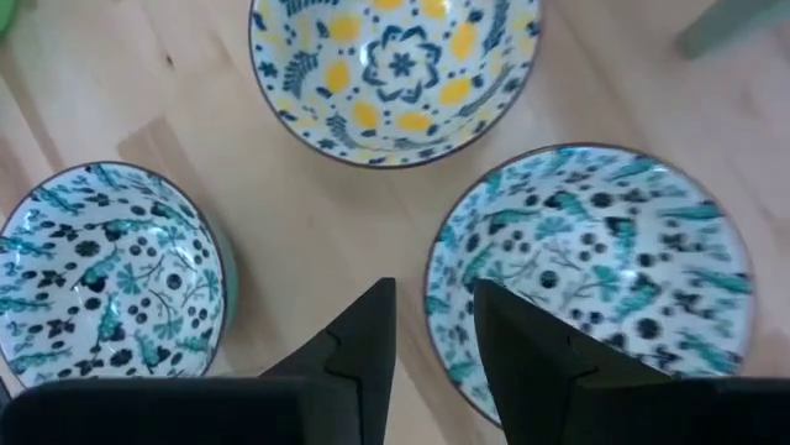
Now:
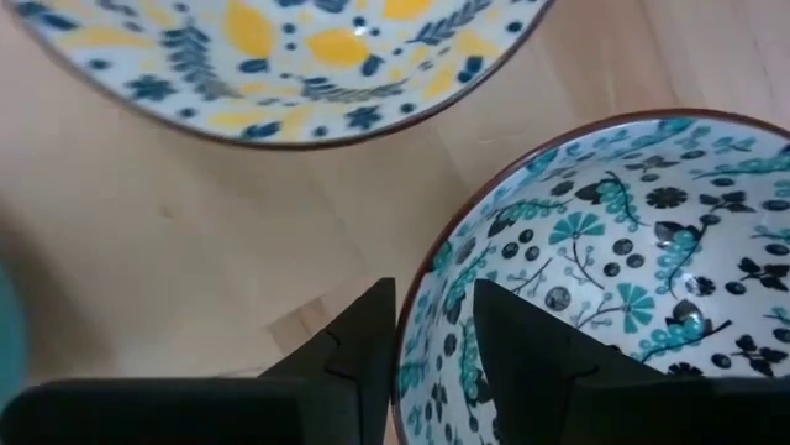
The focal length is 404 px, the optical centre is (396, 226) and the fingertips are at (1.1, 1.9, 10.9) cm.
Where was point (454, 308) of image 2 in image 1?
[471, 283]
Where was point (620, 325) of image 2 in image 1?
[599, 296]
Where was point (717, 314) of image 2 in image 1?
[660, 278]
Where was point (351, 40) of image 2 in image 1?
[420, 117]
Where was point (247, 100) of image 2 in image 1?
[367, 149]
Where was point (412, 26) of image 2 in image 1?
[456, 108]
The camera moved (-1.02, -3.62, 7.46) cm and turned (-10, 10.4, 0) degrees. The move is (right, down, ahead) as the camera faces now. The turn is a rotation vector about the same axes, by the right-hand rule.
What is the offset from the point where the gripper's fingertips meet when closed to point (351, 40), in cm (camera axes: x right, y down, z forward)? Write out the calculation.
Match in image 1: (420, 117)
Lens distortion: small
Without the rotation = (420, 117) rotated by (10, -10.4, 0) degrees = (345, 36)
Disparity in x = 345 - 351 = -6 px, too small to triangulate
Estimated depth ≈ 11.6 cm
Right of the camera = (x - centre x) * depth / focal length = (351 - 396) * 11.6 / 404 = -1.3 cm
Down from the camera = (y - centre y) * depth / focal length = (40 - 226) * 11.6 / 404 = -5.3 cm
From the fingertips = (right, down, depth) - fingertips = (-1.3, -5.3, 11.6) - (1.1, 1.9, 10.9) = (-2.4, -7.2, 0.7) cm
Would closing now pinch that exact spot? no
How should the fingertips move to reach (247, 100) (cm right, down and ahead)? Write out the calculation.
Match in image 1: (367, 149)
Lens distortion: small
Without the rotation = (367, 149) rotated by (10, -10.4, 0) degrees = (288, 69)
Disparity in x = 288 - 247 = 41 px
Pixels from centre = 288 - 396 = -108 px
Depth = (focal length * move right - pixels from centre * move ahead) / disparity = (404 * (-1.02) - (-108) * 7.46) / 41 = (-412.08 - (-805.68)) / 41 = 393.6 / 41 = 9.6 cm
Right of the camera = (x - centre x) * depth / focal length = (247 - 396) * 9.6 / 404 = -3.5 cm
Down from the camera = (y - centre y) * depth / focal length = (100 - 226) * 9.6 / 404 = -3.0 cm
From the fingertips = (right, down, depth) - fingertips = (-3.5, -3.0, 9.6) - (1.1, 1.9, 10.9) = (-4.6, -4.9, -1.3) cm
Would closing now pinch that exact spot? no
